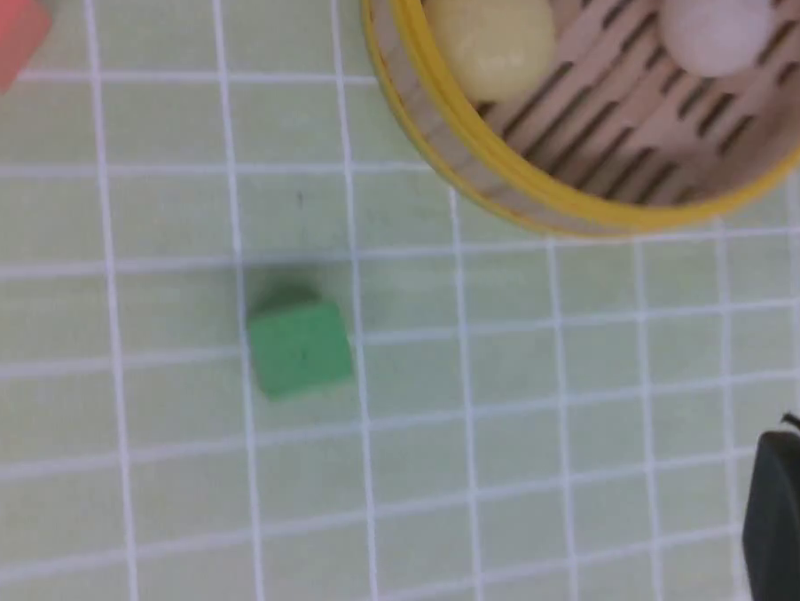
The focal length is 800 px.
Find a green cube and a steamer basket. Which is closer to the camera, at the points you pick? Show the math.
Green cube: pixel (297, 333), depth ≈ 31.3 cm
Steamer basket: pixel (639, 146), depth ≈ 36.3 cm
Comparison: 31.3 < 36.3
Closer: green cube
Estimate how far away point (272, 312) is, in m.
0.311
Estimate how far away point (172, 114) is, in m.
0.330
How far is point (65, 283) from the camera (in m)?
0.315
